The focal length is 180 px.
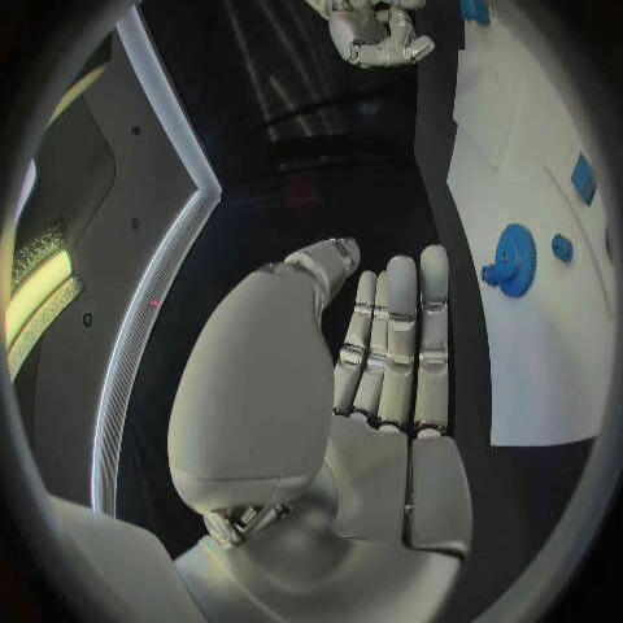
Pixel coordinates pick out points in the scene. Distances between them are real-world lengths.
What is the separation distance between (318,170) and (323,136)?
0.733 ft

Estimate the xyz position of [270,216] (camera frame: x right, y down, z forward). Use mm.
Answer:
(-283, -508, 1078)

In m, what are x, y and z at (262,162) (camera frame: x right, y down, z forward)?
(-0.441, -1.042, 1.286)

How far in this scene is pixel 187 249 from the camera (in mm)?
1168

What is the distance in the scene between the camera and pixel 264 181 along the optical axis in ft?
4.363

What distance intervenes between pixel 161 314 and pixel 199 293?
401mm

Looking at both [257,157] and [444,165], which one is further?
[257,157]

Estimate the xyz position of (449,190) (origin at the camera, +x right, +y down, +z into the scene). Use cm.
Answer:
(28.0, -20.0, 26.1)

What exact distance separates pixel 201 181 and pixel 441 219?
172.6 centimetres

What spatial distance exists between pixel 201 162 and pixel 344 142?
121.1 cm

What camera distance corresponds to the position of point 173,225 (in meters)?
1.074

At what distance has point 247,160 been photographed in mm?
1278

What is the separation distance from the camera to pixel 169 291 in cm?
106.0

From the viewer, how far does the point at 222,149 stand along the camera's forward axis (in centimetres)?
120.9

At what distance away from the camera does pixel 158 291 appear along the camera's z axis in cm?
98.4

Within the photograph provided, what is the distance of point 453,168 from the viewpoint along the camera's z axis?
0.228 meters

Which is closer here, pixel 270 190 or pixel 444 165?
pixel 444 165

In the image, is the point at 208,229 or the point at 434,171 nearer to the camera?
the point at 434,171

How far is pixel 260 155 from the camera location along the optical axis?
124.3cm

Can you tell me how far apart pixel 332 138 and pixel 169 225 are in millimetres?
1385

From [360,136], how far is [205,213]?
1.367 meters
